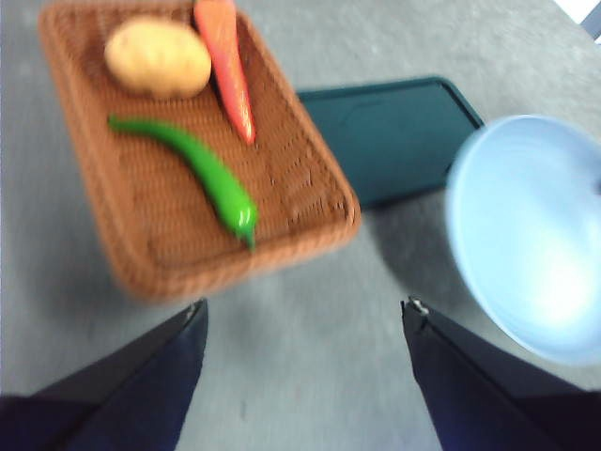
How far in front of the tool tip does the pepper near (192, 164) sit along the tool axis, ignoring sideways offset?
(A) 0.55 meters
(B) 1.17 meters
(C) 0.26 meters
(C)
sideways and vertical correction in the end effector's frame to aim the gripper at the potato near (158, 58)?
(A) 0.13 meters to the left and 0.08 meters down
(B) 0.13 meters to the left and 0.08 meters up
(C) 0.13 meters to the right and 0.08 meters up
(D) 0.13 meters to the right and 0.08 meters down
(B)
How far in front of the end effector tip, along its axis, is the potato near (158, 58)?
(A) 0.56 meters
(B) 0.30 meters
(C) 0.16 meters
(B)
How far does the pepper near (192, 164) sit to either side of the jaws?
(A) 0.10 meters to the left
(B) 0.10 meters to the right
(A)
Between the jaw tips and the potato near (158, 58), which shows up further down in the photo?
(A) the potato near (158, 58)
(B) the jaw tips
(B)
